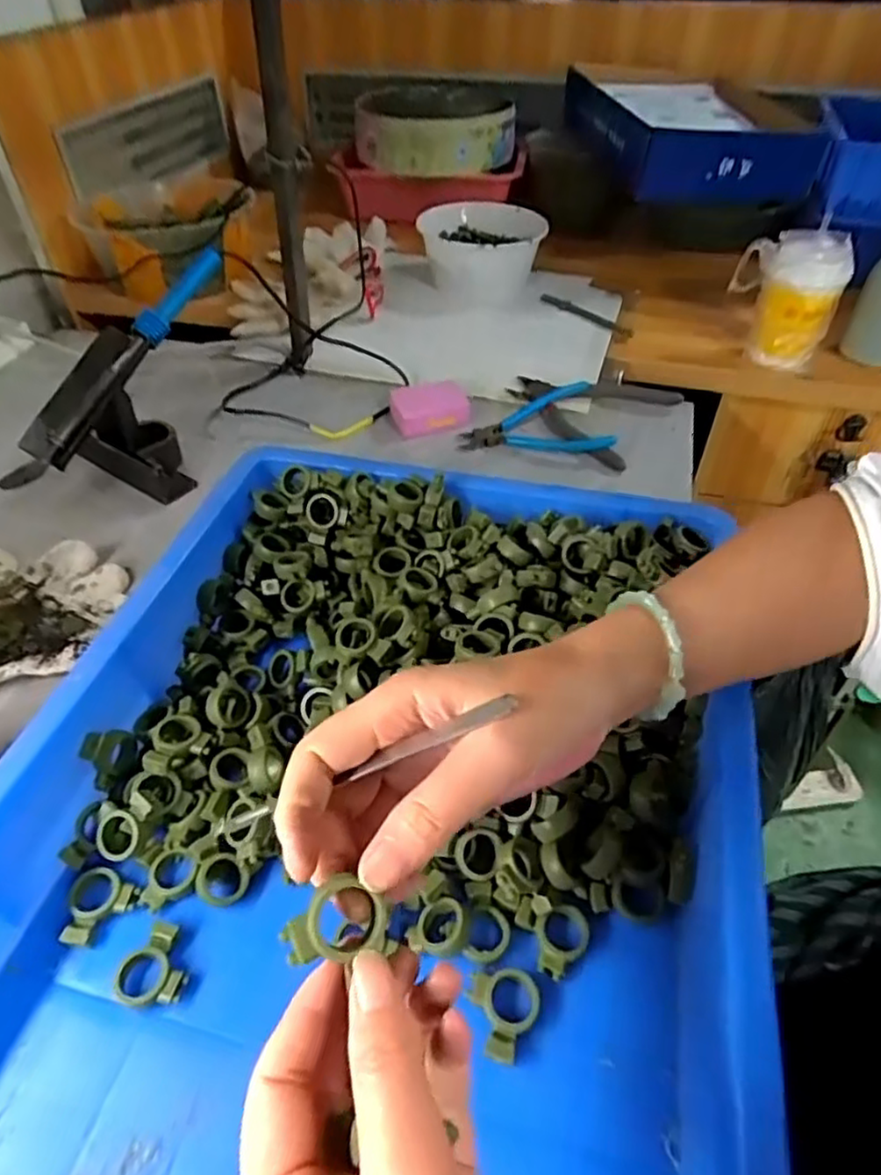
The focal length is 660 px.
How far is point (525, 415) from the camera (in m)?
0.677
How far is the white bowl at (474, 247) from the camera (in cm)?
91.9
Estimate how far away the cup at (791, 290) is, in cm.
73.8
